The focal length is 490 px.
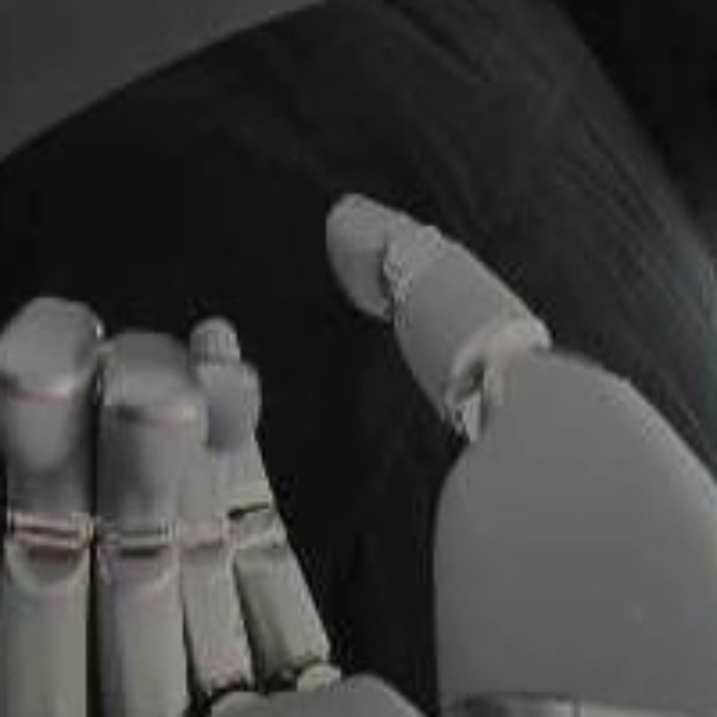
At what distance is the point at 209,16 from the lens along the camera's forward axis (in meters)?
0.358

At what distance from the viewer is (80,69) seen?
10.54 inches

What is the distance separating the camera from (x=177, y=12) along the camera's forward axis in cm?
31.7

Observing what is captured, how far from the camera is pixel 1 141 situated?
0.794 feet
